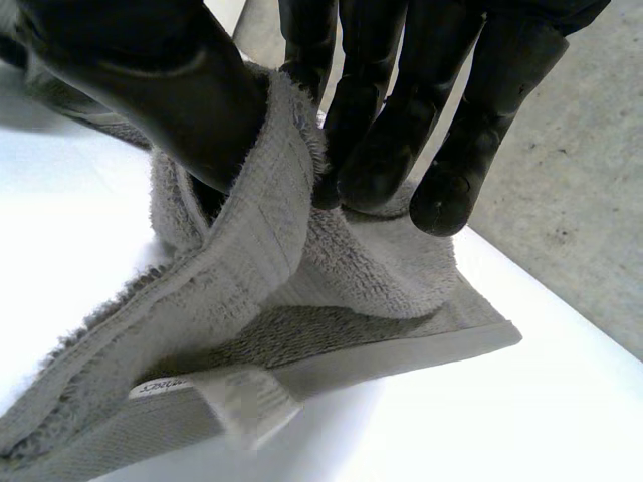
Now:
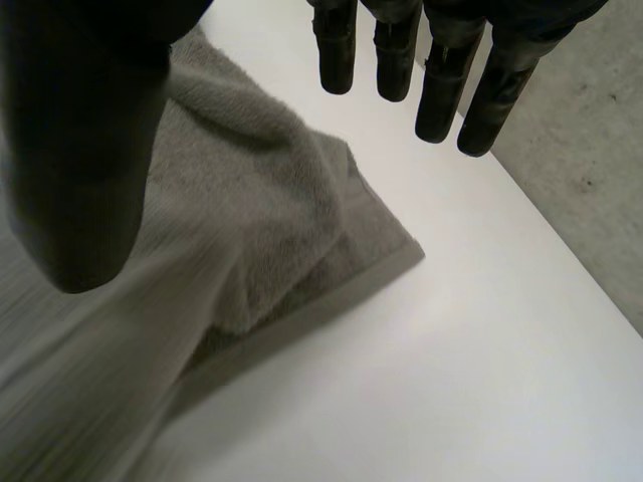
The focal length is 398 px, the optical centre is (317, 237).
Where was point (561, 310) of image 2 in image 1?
[599, 371]
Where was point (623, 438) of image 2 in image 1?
out of view
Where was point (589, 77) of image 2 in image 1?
[535, 136]
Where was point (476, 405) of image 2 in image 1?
out of view
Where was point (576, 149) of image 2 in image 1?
[542, 202]
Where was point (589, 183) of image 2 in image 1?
[564, 233]
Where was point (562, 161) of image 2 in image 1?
[531, 216]
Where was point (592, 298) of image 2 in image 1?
[610, 350]
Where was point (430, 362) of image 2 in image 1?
out of view
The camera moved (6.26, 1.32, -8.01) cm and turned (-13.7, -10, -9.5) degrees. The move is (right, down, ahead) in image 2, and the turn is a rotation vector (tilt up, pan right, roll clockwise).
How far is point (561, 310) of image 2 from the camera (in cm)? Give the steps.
In image 1: (599, 371)
Lens distortion: small
Corrected for the turn = (599, 371) rotated by (13.7, 10, 9.5) degrees = (672, 336)
Parallax in x = 672 − 561 = 111 px
Pixels from centre = 672 − 317 = 355 px
Depth = (focal length × move right − pixels from centre × move ahead) ÷ parallax = (398 × 6.26 − 355 × (-8.01)) ÷ 111 = (2491.48 − (-2843.55)) ÷ 111 = 5335.03 ÷ 111 = 48.1 cm
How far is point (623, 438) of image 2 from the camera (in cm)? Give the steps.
In image 1: out of view, so can't triangulate
Estimated depth ≈ 39.7 cm
